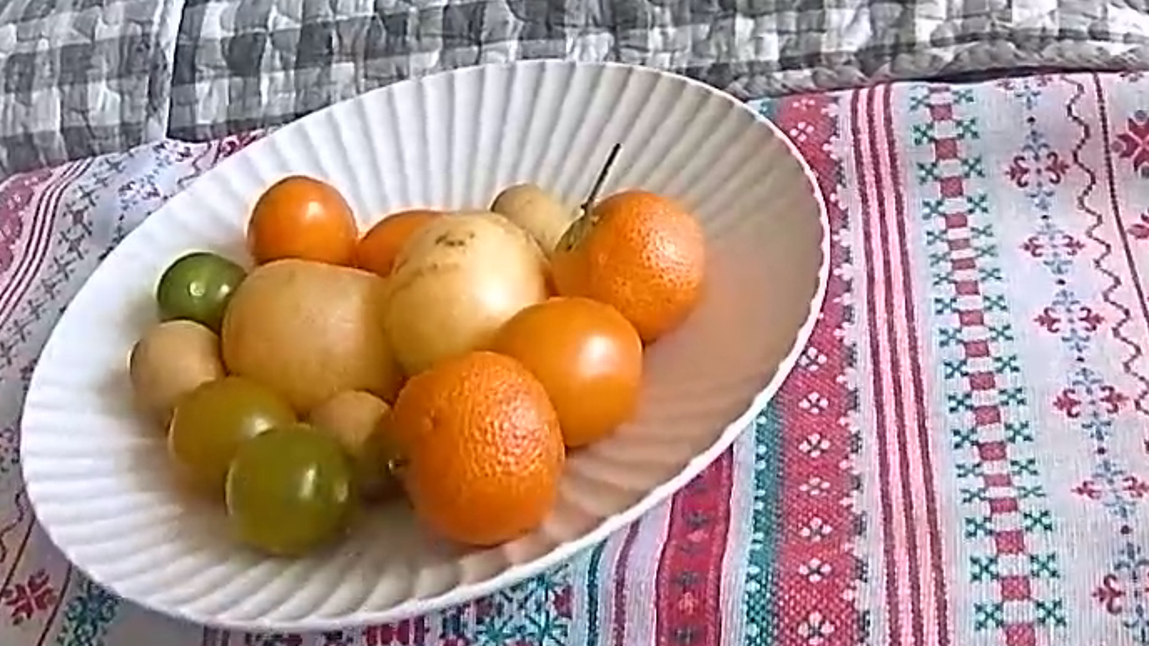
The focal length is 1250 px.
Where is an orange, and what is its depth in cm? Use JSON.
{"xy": [471, 429], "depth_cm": 23.5}
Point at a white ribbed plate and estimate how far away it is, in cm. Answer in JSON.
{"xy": [453, 136], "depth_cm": 36.4}
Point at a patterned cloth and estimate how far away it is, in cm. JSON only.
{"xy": [1074, 429], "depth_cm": 28.2}
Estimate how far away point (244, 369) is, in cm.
28.4
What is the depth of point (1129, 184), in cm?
33.7
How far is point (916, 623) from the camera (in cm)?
24.7
